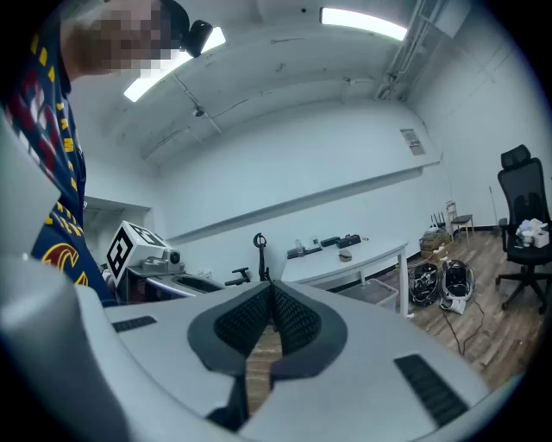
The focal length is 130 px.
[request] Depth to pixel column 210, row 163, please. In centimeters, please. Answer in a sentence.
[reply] Looking through the camera, pixel column 210, row 163 is about 199.3 centimeters away.
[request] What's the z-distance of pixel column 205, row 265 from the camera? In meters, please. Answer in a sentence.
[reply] The depth of pixel column 205, row 265 is 1.999 meters.
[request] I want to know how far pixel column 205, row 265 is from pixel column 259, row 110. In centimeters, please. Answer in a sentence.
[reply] Taking depth into account, pixel column 205, row 265 and pixel column 259, row 110 are 280.0 centimeters apart.
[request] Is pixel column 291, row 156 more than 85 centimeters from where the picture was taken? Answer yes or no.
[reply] yes
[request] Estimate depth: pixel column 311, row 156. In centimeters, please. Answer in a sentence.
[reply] In this image, the depth of pixel column 311, row 156 is roughly 174.0 centimeters.
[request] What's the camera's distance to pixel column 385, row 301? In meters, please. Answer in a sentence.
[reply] The estimated depth of pixel column 385, row 301 from the camera is 0.780 meters.
